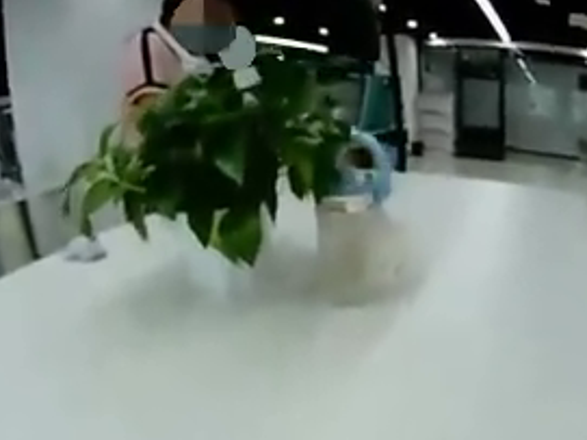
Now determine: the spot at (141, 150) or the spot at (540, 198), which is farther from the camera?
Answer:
spot at (540, 198)
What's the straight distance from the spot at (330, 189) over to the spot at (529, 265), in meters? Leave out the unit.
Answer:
0.381
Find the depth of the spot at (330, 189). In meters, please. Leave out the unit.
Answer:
0.613
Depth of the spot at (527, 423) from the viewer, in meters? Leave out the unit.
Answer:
0.339
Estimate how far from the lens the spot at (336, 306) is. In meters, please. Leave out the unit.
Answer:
0.588
